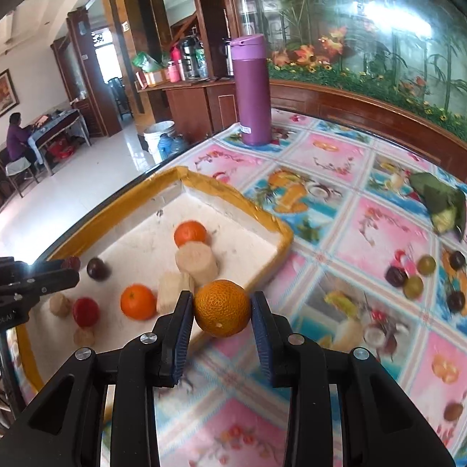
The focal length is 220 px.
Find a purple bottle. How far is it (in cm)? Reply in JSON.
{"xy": [253, 101], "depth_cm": 33.4}
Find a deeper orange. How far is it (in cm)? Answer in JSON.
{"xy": [189, 231], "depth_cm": 22.6}
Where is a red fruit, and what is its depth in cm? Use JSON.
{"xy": [86, 308], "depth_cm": 18.5}
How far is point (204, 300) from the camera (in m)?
0.109
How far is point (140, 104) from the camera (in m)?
1.773
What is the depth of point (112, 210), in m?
0.250
